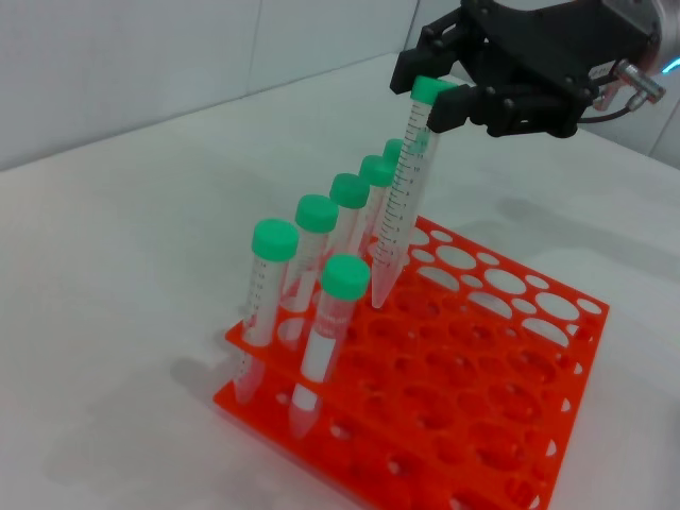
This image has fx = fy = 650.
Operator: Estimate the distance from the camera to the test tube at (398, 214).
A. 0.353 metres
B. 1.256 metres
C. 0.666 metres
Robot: A. 0.353 metres
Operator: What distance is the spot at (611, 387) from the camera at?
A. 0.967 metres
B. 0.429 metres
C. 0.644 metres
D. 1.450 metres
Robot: B. 0.429 metres
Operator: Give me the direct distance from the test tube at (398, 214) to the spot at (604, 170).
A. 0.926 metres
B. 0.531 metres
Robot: B. 0.531 metres
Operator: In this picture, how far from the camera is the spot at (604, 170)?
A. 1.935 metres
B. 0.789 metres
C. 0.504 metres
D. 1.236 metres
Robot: B. 0.789 metres
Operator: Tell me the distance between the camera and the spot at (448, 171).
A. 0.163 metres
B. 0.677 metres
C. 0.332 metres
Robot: B. 0.677 metres
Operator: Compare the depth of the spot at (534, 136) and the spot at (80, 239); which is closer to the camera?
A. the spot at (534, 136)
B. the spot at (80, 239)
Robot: B. the spot at (80, 239)
